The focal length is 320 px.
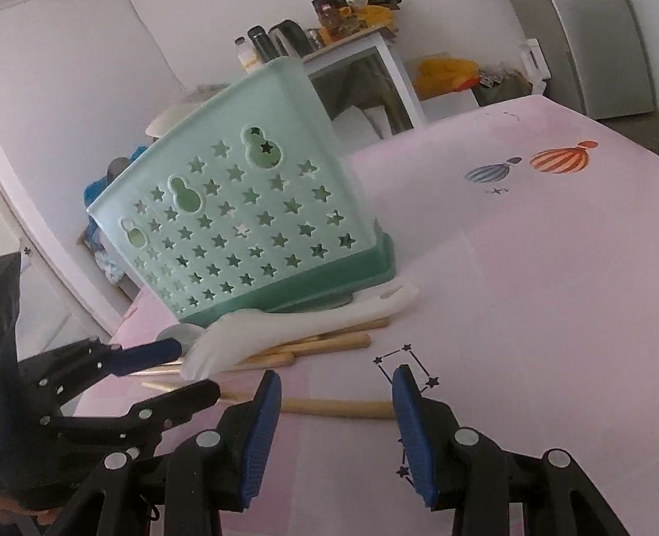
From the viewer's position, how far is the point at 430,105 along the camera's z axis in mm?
1613

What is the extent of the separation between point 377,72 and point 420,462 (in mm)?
1842

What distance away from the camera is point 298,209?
18.1 cm

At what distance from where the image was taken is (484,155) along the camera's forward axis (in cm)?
28.9

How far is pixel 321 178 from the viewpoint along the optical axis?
16.7 cm

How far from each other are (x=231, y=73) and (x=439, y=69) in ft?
4.920

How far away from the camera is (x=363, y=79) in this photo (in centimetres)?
169.0

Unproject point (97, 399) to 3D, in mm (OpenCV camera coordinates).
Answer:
(-255, 135, 263)

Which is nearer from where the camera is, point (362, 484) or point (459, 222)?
point (362, 484)

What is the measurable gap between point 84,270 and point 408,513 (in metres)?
1.782

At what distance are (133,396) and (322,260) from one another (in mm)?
206

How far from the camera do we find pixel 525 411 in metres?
0.093

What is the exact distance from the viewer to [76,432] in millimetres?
102

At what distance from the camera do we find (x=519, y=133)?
30.1 centimetres

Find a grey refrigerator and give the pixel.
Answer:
(595, 31)

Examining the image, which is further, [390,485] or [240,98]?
[240,98]

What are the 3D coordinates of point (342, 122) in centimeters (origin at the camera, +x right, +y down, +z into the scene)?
(6.0, -73.0, 149.9)

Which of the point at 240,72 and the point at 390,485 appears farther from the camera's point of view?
the point at 240,72

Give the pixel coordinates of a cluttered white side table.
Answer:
(364, 52)
